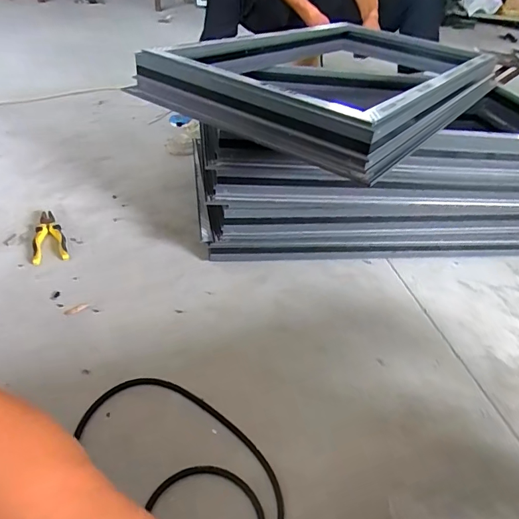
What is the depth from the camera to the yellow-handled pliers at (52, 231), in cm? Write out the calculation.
Edge pixels: (40, 214), (40, 262)
True size across the view: about 11.1 cm
Size in pixels = 262 - 214 = 48 px
Focal length: about 420 px
Depth = focal length * true size / size in pixels = 420 * 11.1 / 48 = 97.1 cm
